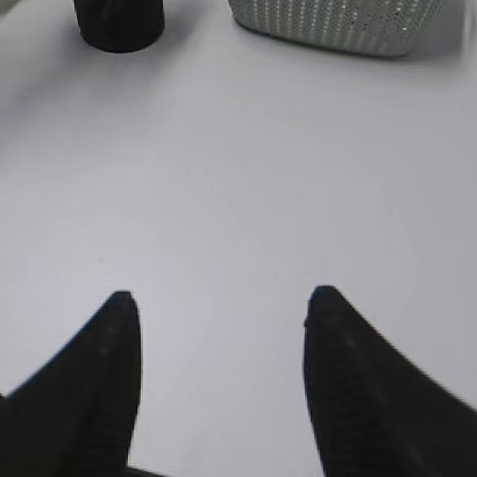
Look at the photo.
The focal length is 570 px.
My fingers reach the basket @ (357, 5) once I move 11 centimeters right, 4 centimeters up and 37 centimeters forward.
